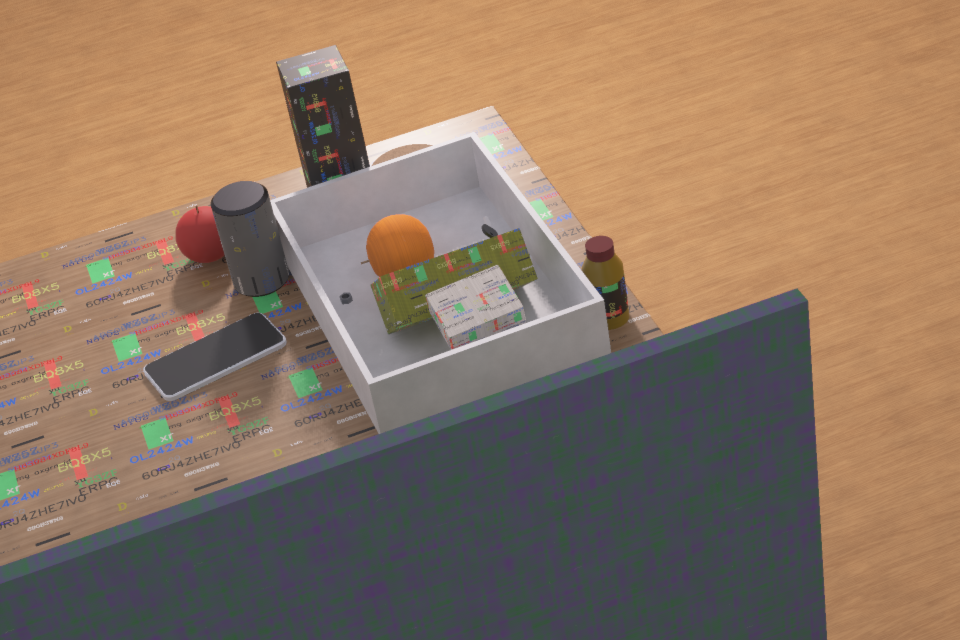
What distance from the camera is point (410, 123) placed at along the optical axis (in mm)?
3826

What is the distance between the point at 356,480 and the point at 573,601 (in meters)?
0.277

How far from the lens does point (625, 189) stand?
3.533m

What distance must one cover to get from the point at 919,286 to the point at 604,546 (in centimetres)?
162.2

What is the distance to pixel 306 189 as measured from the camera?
7.324 ft

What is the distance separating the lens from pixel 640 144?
364.3cm

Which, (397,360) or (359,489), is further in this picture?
(397,360)

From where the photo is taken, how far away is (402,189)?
2.275 m

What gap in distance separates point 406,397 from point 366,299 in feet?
0.781

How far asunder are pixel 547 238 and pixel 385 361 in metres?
0.221

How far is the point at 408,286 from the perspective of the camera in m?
2.038

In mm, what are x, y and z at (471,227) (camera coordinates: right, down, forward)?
(-10, -108, 2249)

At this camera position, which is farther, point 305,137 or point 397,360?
point 305,137

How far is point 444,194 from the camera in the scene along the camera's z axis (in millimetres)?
2301

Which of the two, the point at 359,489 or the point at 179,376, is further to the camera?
the point at 179,376

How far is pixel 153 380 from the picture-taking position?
210.1cm

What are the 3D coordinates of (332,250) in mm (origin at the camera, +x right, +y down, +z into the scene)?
(-173, -82, 2254)

